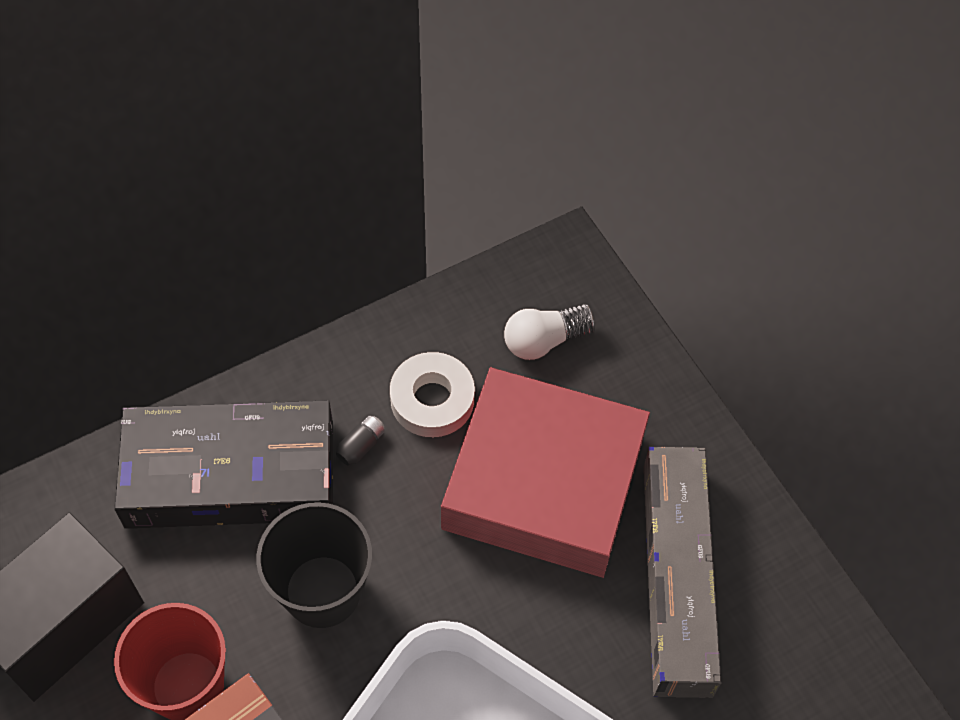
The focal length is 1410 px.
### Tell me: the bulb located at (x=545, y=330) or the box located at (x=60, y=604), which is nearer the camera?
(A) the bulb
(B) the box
(B)

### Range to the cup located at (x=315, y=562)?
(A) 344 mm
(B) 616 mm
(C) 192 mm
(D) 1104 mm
(D)

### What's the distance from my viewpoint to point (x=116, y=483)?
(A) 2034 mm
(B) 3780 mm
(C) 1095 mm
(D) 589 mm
(C)

